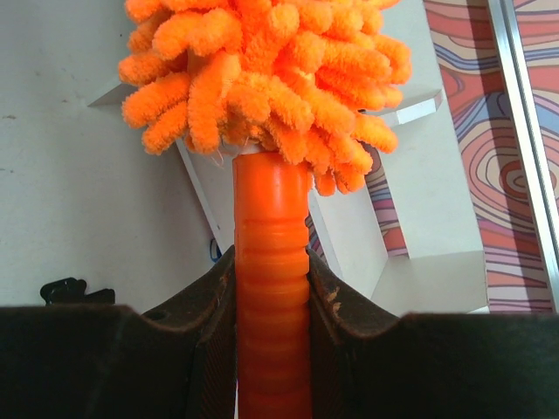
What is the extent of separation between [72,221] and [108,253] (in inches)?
2.10

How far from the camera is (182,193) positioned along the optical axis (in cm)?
51.1

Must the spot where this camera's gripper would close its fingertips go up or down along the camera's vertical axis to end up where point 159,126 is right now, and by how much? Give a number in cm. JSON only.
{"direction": "up", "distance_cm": 4.0}

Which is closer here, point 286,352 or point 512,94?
point 286,352

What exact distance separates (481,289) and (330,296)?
309 millimetres

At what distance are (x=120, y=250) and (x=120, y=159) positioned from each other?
11.5cm

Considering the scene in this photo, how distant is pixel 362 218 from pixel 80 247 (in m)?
0.318

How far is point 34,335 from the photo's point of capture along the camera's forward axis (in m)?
0.033

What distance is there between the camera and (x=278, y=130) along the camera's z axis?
9.0cm

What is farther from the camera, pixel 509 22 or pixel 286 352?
pixel 509 22

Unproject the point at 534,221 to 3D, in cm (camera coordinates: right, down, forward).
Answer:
(40.6, 1.3, 54.5)

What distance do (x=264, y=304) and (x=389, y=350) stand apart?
0.204 feet

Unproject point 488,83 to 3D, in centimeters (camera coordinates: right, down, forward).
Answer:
(34.9, -21.6, 56.9)

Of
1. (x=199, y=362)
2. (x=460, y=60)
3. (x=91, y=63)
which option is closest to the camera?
(x=199, y=362)

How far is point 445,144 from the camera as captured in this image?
37.1cm

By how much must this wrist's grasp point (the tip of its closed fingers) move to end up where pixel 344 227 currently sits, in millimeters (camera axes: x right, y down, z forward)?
(70, -3, 207)

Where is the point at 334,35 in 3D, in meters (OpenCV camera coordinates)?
(0.015, -0.047, 0.091)

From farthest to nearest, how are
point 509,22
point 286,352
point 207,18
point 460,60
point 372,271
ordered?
1. point 460,60
2. point 509,22
3. point 372,271
4. point 286,352
5. point 207,18

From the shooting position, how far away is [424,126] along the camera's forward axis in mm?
375

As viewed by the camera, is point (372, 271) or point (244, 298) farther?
point (372, 271)

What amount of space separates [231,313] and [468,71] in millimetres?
647

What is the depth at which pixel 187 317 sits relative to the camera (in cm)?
7.3

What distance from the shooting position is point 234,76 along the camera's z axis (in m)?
0.086

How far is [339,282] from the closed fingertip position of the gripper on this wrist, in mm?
51

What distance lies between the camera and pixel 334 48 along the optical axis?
91 millimetres

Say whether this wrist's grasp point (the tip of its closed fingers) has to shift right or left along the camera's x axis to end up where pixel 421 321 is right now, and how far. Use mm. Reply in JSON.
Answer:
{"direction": "right", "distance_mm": 16}

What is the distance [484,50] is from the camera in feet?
1.848
